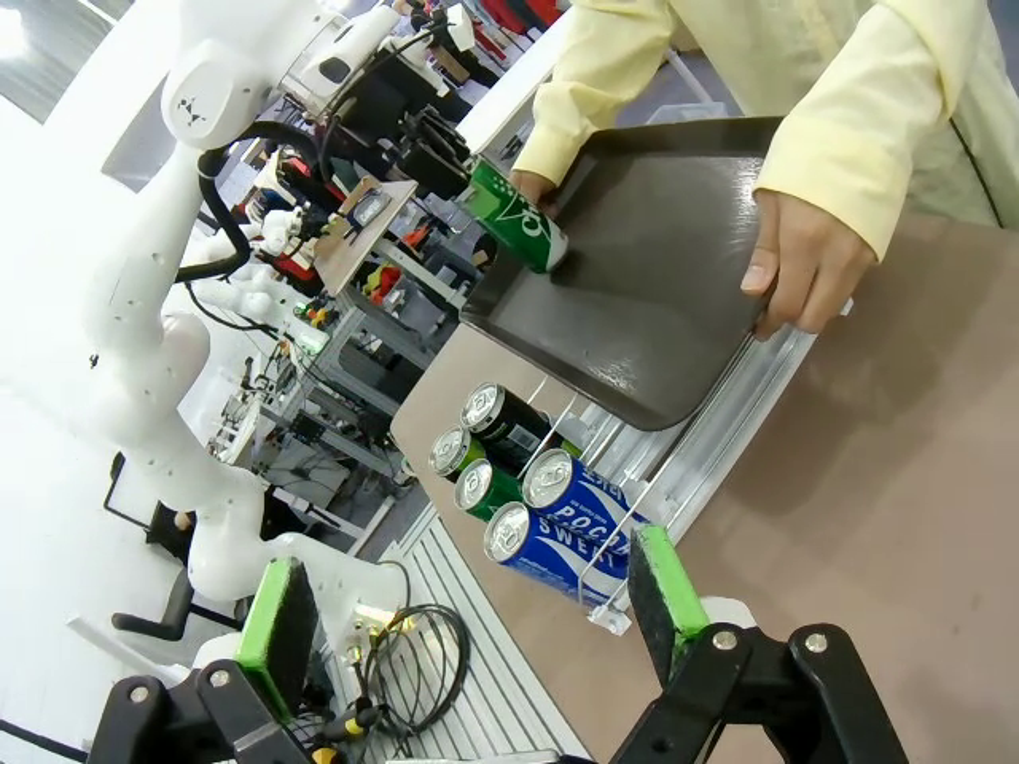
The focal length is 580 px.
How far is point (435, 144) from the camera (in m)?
0.472
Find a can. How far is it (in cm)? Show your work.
Position in the image: (519, 214)
Opposite edges: (493, 236), (528, 199)
Apparent size = √((528 - 493)² + (236 - 199)²) = 51 px
Physical size ≈ 5.0 cm
Distance = focal length · physical size / apparent size = 580 · 5.0 / 51 = 56.9 cm
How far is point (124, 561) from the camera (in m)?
2.792
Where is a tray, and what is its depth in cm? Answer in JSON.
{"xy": [655, 303], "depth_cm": 48.3}
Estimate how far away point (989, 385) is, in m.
0.335
